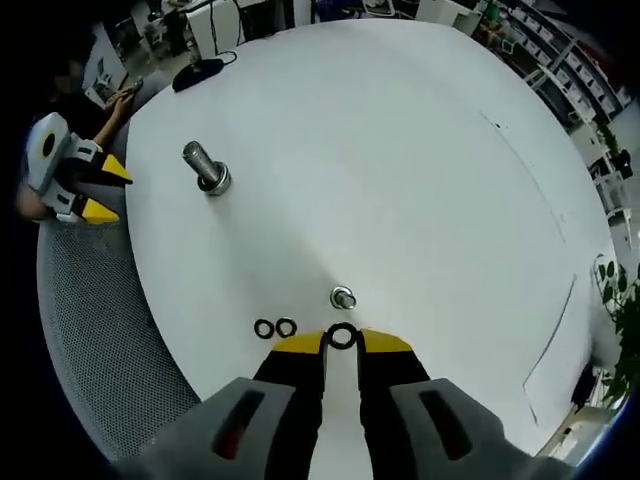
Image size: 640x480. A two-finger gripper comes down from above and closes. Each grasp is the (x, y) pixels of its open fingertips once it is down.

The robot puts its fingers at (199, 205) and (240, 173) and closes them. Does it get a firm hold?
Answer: No

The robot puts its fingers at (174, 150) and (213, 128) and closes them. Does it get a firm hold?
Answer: No

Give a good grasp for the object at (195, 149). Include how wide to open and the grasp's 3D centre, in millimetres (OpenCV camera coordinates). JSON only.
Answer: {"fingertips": [[189, 182], [220, 152]], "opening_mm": 41, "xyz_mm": [-123, -69, 168]}

